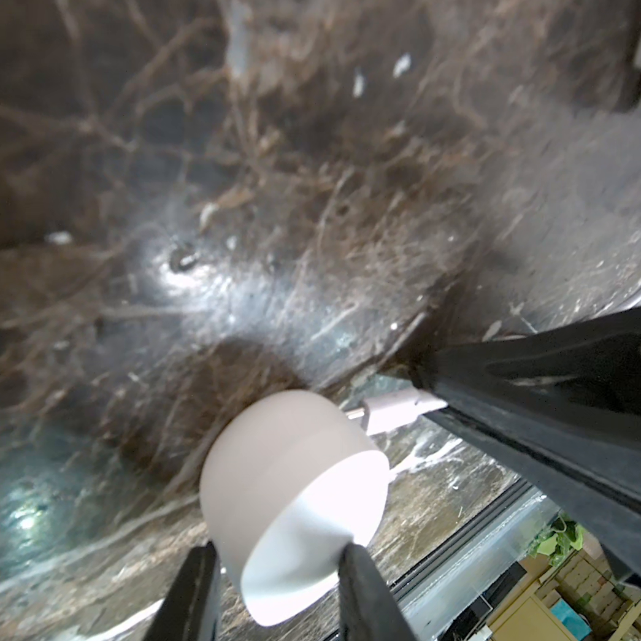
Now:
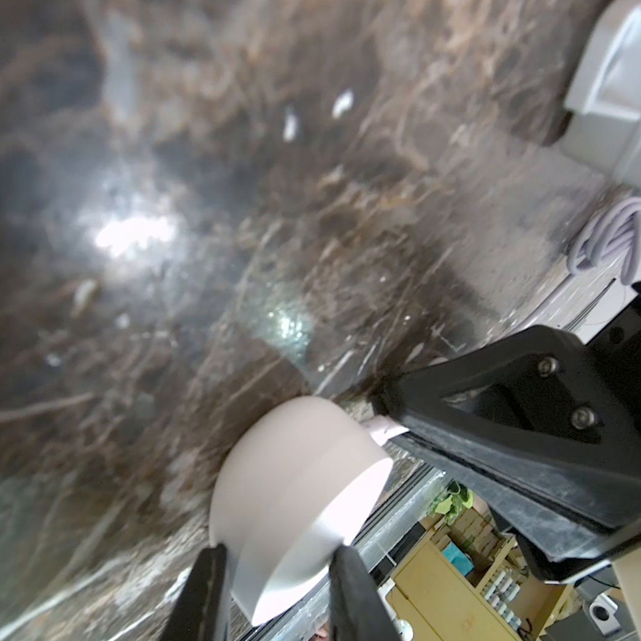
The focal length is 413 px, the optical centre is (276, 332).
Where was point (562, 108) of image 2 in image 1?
[633, 69]
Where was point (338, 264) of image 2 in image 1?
[406, 217]
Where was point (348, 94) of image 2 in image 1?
[406, 57]
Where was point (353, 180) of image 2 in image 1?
[414, 134]
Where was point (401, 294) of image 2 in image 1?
[471, 259]
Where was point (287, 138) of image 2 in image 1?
[356, 95]
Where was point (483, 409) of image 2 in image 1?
[572, 391]
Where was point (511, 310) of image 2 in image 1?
[603, 297]
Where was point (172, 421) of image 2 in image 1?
[263, 348]
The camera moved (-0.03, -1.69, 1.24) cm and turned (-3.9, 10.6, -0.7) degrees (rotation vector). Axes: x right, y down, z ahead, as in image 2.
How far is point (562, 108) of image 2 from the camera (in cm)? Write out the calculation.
Same point in image 1: (633, 69)
Lens distortion: small, but non-square pixels can throw off triangulation
Estimated depth ≈ 10.7 cm
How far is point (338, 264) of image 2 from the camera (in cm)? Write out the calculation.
Same point in image 1: (406, 217)
Lens distortion: small, but non-square pixels can throw off triangulation
Estimated depth ≈ 7.8 cm
